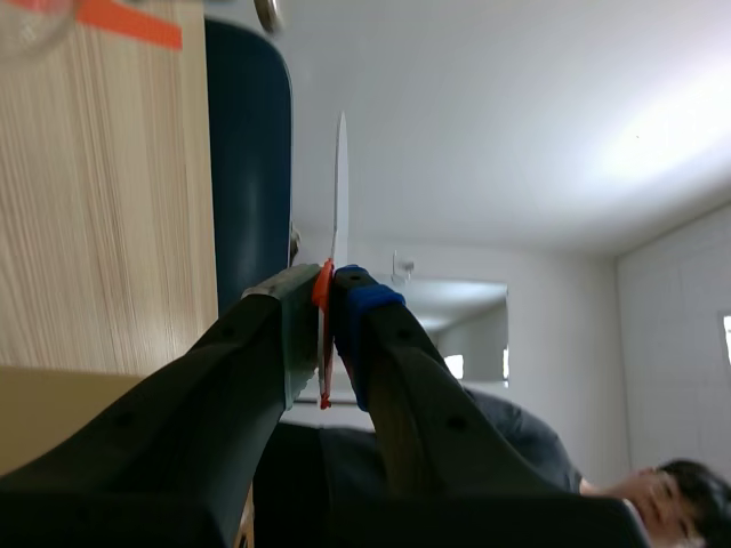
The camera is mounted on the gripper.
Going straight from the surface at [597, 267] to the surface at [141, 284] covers 297 cm.
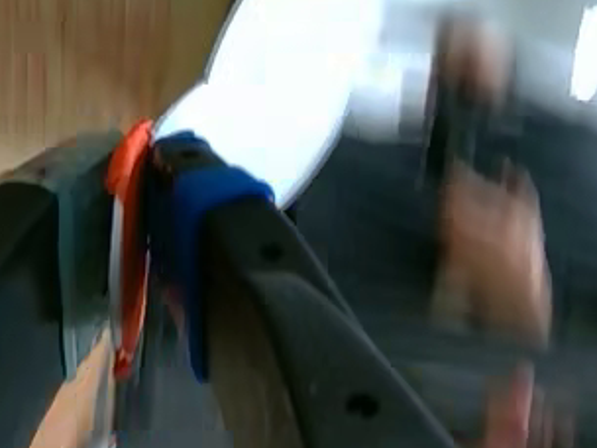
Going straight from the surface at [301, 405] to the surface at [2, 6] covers 11 cm.
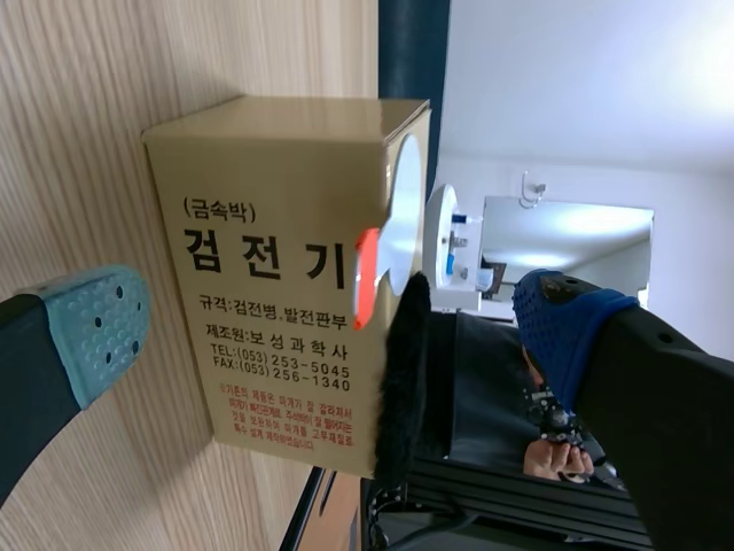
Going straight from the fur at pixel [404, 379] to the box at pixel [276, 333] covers 6 cm.
